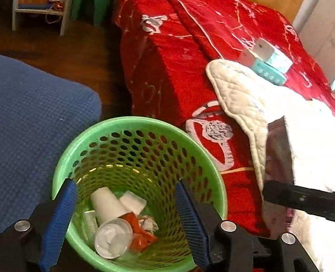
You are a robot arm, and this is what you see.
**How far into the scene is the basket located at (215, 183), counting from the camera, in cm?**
35.9 cm

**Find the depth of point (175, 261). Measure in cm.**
28.4 cm

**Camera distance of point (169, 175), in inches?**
17.9 in

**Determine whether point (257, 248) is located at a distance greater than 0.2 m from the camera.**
no

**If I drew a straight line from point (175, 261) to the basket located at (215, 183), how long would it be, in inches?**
5.7 in

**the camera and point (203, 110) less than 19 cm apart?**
no

